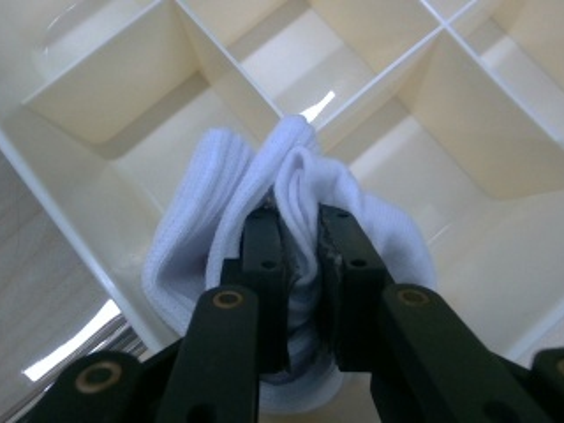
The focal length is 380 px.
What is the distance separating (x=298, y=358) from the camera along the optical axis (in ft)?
0.288

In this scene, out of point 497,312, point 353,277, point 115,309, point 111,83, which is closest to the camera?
point 353,277

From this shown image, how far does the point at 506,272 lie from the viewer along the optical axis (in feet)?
0.358

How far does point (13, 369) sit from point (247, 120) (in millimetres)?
137

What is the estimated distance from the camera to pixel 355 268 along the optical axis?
0.237 ft

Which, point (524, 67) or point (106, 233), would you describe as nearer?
point (106, 233)

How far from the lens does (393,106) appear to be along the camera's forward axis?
0.533ft

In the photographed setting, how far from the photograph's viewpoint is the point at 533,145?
0.121 meters

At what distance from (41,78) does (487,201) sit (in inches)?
7.57

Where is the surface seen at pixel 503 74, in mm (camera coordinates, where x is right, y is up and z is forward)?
(94, 58, 165)

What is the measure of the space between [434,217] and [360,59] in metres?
0.074

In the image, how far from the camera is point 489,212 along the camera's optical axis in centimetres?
15.7

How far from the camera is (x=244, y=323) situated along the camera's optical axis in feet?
0.201

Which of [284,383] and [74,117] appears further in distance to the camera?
[74,117]

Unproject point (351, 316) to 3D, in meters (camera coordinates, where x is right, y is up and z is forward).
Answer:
(0.014, -0.021, 0.075)

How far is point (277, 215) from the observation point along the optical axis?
0.091m

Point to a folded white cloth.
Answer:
[307, 189]

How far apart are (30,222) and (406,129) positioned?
0.162 m
